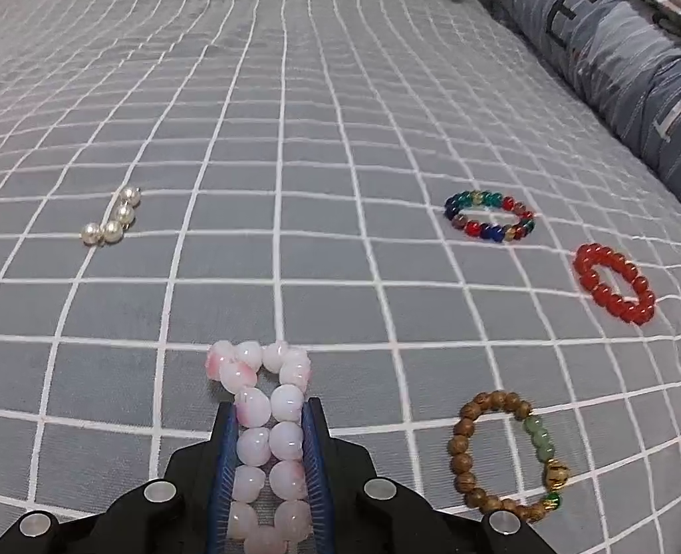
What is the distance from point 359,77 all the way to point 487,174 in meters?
0.214

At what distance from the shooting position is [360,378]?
16.7cm

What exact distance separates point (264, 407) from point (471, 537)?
0.073 metres

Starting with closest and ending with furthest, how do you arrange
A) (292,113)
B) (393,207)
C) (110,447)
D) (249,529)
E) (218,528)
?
(218,528), (249,529), (110,447), (393,207), (292,113)

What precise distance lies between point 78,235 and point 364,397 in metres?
0.174

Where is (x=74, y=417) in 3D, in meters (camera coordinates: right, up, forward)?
(-0.103, -0.054, 0.128)

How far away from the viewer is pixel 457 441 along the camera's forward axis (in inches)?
5.98

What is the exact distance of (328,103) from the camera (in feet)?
1.196

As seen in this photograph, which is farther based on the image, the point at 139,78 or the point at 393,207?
the point at 139,78

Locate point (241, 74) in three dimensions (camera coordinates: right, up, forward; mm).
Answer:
(-96, 219, 392)

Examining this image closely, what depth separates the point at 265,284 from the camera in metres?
0.192

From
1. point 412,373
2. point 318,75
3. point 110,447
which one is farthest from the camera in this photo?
point 318,75

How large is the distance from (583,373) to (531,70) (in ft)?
2.395

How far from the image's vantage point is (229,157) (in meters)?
0.267

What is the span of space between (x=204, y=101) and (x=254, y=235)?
0.645 ft

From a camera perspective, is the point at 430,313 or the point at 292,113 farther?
the point at 292,113

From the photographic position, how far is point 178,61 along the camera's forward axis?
0.410 m

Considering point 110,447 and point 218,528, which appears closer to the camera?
point 218,528

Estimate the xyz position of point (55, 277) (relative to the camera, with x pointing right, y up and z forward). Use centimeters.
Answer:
(-14.2, 0.3, 17.0)

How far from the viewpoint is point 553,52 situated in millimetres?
681

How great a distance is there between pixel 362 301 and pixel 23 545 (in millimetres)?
170

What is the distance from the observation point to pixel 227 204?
230 millimetres

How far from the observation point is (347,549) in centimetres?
6.0
